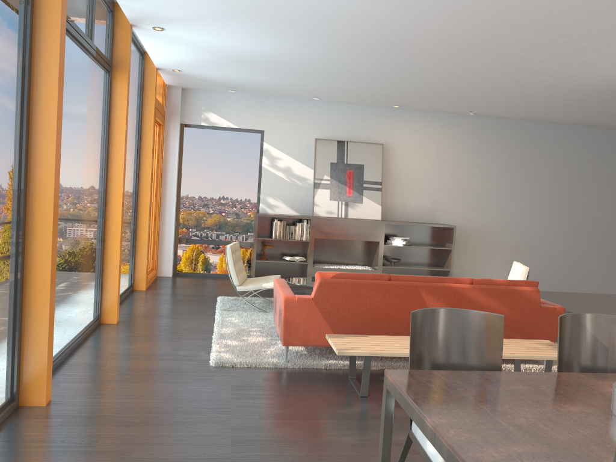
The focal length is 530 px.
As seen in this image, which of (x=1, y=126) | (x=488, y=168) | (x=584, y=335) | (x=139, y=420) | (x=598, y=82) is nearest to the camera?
(x=584, y=335)

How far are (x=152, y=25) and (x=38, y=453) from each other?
4.24 m

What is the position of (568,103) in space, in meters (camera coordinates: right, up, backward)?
(3.95, 1.86, -8.08)

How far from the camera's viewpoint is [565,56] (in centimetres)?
568

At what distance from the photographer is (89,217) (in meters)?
5.11

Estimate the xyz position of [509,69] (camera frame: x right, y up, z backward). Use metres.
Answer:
(2.40, 1.86, -6.33)

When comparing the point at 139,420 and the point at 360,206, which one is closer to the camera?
the point at 139,420

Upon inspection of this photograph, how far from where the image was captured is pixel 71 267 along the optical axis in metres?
4.58

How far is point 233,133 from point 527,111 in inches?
196

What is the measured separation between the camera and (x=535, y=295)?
15.7 ft

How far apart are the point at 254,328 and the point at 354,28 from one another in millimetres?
3241

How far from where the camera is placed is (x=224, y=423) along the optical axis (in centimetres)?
342

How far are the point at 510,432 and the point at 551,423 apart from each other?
0.21m

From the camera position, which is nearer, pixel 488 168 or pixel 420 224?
pixel 420 224

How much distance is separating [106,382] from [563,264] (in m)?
8.83

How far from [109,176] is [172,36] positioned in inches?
67.0

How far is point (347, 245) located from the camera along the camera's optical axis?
8798 mm

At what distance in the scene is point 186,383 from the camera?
13.4 feet

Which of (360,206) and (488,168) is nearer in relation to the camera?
(360,206)

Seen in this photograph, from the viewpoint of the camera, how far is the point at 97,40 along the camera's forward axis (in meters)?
5.00

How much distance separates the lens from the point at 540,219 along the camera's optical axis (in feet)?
32.8

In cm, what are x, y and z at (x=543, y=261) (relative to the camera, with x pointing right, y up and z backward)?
(444, -67, -1005)

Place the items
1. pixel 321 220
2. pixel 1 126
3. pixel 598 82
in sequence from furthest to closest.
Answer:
pixel 321 220
pixel 598 82
pixel 1 126
